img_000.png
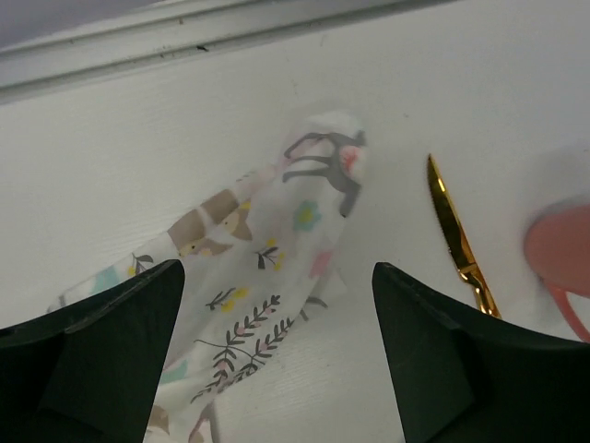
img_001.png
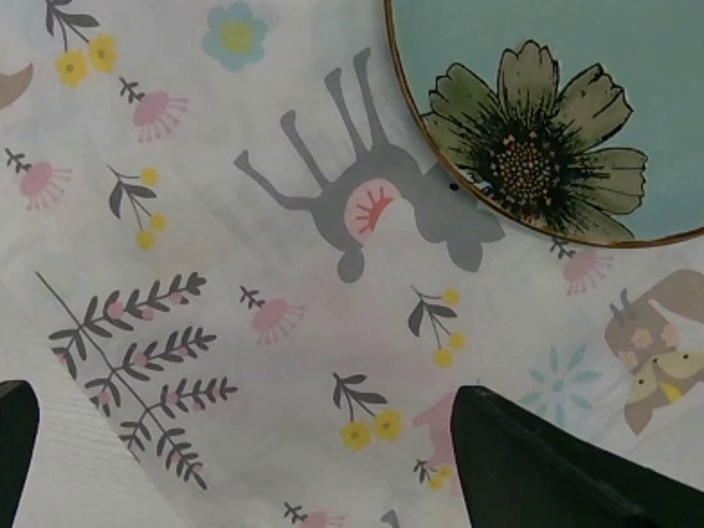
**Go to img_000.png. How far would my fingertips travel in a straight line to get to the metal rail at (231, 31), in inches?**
Roughly 10.0 inches.

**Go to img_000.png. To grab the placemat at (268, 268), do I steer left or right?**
Left.

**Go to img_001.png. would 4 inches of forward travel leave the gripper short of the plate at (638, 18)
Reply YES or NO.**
YES.

